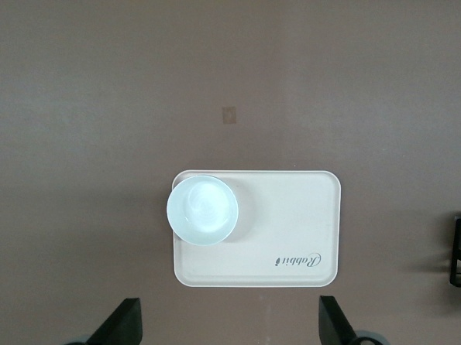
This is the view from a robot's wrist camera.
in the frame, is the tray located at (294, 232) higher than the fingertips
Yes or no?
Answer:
yes
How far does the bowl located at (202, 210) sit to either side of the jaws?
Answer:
left 7.6 cm
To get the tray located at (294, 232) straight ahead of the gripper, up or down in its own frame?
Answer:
down
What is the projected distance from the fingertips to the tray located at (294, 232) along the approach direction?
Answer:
about 39.3 cm
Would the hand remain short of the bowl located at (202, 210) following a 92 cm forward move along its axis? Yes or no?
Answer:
no
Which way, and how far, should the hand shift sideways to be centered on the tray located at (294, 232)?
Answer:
right 9.2 cm
